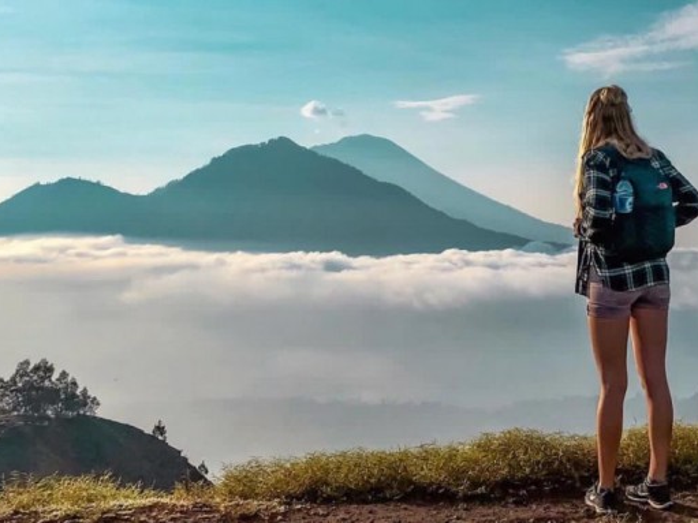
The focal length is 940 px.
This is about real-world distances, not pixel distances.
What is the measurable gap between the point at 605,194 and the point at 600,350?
0.88 meters

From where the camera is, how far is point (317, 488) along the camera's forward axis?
6.30m

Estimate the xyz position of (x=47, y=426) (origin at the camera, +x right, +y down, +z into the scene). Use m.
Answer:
(-6.93, 3.80, 21.73)

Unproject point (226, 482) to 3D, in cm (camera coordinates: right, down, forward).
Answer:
(-84, 151, 643)

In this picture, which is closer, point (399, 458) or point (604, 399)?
point (604, 399)

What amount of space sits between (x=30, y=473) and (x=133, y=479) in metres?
0.79

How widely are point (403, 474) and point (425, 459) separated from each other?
34 centimetres

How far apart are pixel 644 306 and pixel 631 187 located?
26.9 inches

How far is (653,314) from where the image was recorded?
5255 millimetres

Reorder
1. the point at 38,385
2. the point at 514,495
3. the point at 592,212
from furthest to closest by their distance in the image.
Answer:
the point at 38,385, the point at 514,495, the point at 592,212

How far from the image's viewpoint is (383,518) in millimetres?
5752

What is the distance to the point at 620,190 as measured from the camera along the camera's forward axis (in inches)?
199

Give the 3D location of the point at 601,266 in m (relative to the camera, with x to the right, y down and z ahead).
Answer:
(1.38, 0.03, 5.15)

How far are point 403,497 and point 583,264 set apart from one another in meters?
2.04

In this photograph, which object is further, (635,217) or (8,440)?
(8,440)

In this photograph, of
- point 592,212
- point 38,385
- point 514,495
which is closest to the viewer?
point 592,212

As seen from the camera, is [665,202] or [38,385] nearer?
[665,202]

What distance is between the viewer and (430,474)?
6283mm

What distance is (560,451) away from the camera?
6566mm

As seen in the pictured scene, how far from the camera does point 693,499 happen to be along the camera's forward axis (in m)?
6.07

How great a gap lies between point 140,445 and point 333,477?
15635 mm

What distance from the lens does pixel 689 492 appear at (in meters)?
6.30

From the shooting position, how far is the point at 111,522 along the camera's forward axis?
18.9 feet
